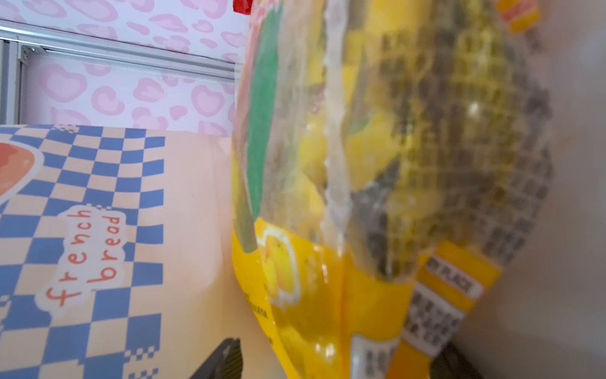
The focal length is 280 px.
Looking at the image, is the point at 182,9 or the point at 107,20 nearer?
the point at 182,9

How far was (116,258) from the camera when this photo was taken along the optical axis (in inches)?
5.35

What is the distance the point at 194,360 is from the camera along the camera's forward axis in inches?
4.99

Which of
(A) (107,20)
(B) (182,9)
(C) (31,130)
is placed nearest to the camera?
(C) (31,130)

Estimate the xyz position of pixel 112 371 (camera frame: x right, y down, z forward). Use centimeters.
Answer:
(-7.1, 6.4, 11.4)

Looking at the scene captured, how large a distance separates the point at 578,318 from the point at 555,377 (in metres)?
0.015

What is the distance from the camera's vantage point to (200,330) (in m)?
0.132

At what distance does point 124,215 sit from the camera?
0.512 feet

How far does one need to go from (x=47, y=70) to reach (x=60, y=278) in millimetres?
681

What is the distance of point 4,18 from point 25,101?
0.133 m

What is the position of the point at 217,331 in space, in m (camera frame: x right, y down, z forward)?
(-0.039, 0.061, 0.135)

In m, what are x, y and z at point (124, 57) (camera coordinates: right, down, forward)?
(-0.367, -0.257, 0.638)

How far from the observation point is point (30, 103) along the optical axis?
1.984 ft

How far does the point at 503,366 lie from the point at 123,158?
0.207m

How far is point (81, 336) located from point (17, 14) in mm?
700

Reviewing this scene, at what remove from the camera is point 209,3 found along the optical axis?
513mm

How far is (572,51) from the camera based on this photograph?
55 mm

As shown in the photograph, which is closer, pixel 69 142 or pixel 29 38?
pixel 69 142

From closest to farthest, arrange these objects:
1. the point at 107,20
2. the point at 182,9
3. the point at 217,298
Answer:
the point at 217,298
the point at 182,9
the point at 107,20

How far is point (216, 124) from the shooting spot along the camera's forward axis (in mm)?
715

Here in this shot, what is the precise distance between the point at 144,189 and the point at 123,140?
4.5cm

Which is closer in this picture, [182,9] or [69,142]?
[69,142]

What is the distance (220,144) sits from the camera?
213mm
